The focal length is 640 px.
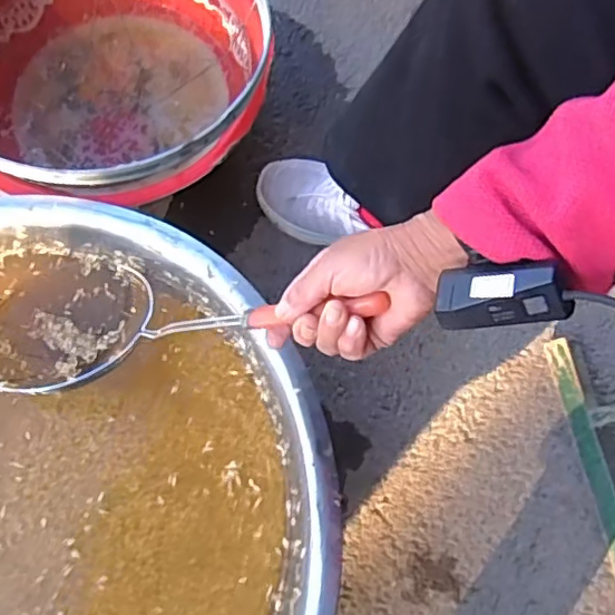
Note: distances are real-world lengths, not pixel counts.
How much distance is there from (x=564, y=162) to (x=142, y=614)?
500 millimetres

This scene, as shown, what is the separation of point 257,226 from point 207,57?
0.227 m

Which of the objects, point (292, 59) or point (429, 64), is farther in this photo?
point (292, 59)

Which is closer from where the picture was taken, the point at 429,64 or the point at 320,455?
the point at 429,64

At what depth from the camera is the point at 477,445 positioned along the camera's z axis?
731mm

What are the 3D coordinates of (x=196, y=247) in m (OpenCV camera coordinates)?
(-0.105, -0.057, 0.599)

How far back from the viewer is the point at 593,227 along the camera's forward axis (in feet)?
1.101

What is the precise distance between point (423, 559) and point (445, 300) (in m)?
0.412

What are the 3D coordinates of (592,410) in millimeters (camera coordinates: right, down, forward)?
(298, 105, 712)

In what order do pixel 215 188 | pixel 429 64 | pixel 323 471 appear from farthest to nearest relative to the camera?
pixel 215 188
pixel 323 471
pixel 429 64

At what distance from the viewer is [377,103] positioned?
570 mm

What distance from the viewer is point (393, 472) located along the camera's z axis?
0.719m

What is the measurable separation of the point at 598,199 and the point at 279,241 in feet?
1.574

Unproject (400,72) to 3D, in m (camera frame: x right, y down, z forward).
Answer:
(0.076, -0.194, 0.519)

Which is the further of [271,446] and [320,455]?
[271,446]

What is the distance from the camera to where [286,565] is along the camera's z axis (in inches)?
23.32

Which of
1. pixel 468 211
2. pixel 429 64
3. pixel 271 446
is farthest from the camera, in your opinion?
pixel 271 446

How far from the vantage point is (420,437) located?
73.0 cm

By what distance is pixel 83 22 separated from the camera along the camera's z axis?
77.4 cm

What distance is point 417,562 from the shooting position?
27.45 inches

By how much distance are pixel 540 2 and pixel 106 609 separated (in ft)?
1.894

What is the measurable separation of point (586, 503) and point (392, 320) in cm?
40.9

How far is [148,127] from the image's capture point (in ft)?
2.408
